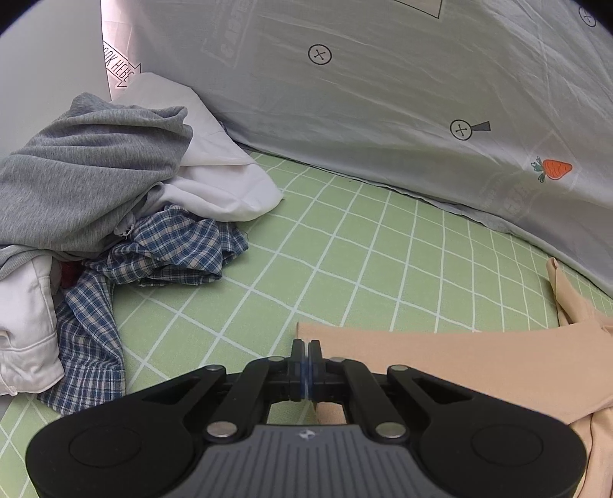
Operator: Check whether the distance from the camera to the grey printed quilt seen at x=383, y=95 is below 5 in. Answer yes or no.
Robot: no
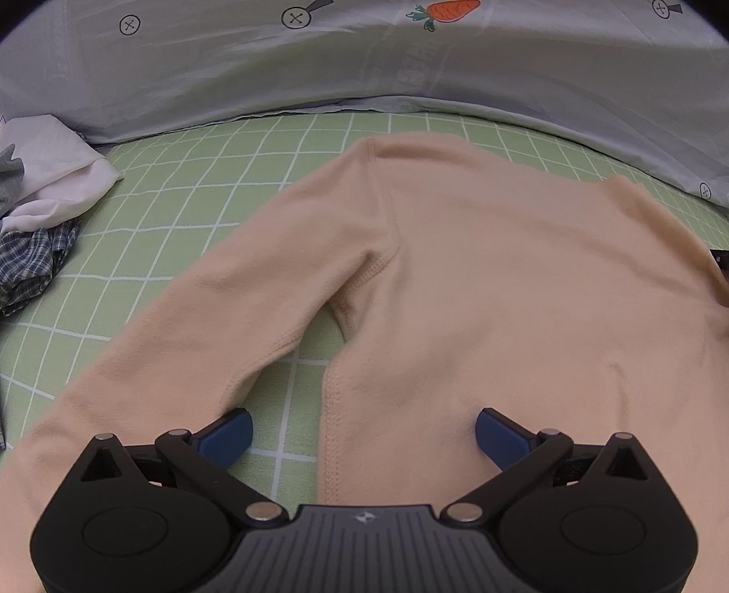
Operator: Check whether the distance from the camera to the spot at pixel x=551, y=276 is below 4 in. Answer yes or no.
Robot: no
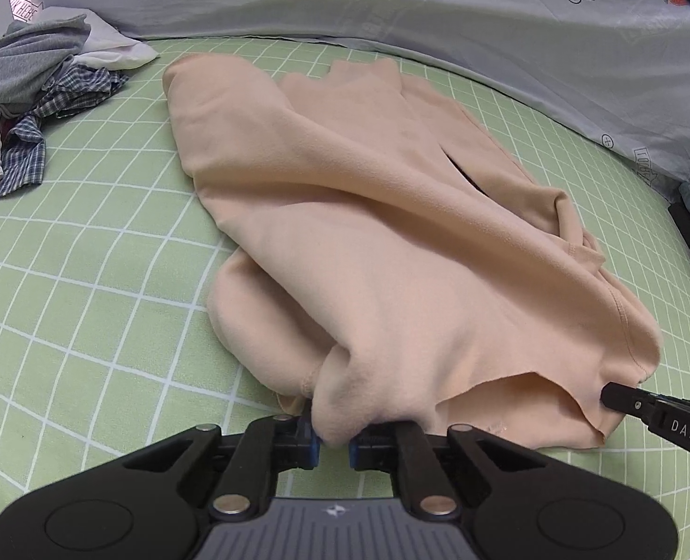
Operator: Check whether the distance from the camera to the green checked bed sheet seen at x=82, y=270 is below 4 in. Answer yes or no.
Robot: no
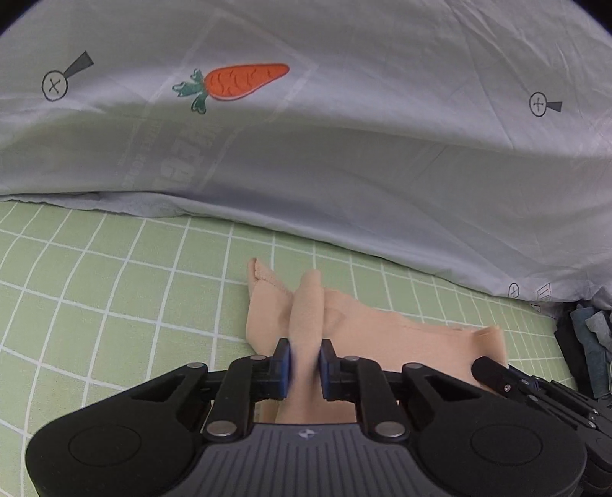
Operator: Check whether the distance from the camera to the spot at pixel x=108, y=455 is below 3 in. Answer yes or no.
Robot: yes
